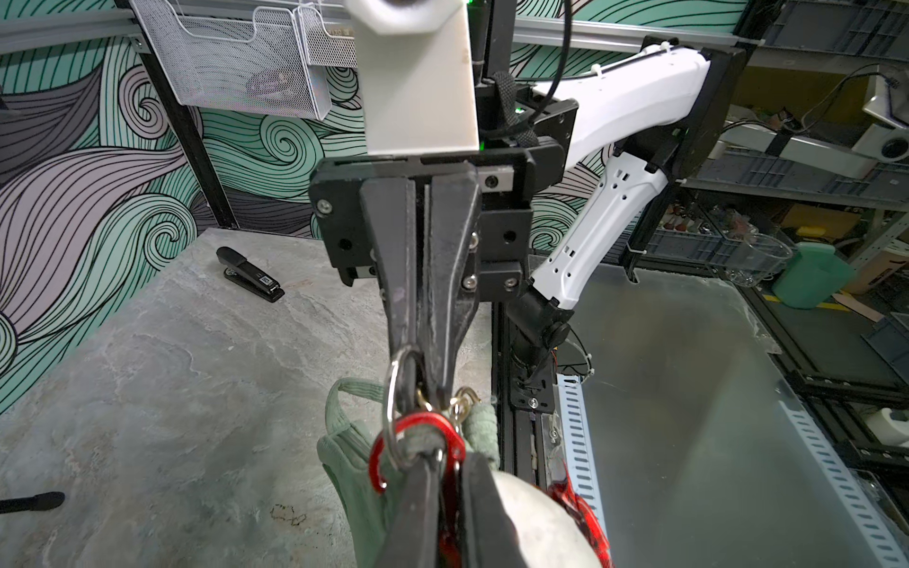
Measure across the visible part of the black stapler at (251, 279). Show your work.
Real span ≈ 16.1 cm
Opposite edges: (215, 253), (278, 299)
Span in pixels = √((278 − 215)² + (299 − 253)²) = 78 px
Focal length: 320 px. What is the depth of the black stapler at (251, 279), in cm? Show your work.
Distance from the camera = focal length × real span / span in pixels = 320 × 16.1 / 78 = 66.1 cm
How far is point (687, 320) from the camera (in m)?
0.659
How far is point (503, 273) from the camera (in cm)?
16.9
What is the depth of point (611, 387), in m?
0.538
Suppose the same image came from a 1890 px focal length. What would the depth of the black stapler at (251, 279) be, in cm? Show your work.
Distance from the camera = focal length × real span / span in pixels = 1890 × 16.1 / 78 = 390.1 cm
